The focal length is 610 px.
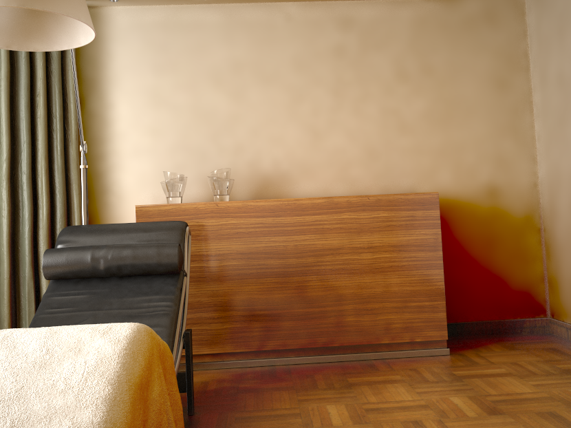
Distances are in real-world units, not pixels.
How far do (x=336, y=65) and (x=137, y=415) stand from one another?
283 centimetres

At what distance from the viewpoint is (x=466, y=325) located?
12.5 feet

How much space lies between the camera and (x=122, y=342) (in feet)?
5.10

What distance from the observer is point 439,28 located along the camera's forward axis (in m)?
3.84

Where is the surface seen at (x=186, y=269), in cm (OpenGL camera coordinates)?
(-44, -24, -270)

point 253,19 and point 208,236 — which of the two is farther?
point 253,19

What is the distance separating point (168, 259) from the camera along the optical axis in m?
2.55

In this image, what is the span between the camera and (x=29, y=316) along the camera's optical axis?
328 cm

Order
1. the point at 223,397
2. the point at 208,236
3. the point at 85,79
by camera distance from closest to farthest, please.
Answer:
the point at 223,397 < the point at 208,236 < the point at 85,79

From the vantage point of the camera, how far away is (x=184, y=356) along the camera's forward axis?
3.33 metres

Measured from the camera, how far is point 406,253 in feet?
11.0

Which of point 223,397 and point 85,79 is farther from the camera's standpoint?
point 85,79

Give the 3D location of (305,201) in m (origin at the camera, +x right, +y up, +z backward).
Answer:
(0.11, 0.07, -3.35)

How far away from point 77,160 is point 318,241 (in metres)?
1.46

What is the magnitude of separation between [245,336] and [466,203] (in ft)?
5.33

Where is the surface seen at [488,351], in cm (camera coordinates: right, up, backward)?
(113, -76, -342)

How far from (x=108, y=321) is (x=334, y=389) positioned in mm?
1072

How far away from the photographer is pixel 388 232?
3.36m

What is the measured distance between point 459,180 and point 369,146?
0.61 meters

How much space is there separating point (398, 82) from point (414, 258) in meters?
1.18

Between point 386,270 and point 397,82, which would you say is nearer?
point 386,270

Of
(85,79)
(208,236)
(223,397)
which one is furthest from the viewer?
(85,79)

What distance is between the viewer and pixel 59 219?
341 centimetres
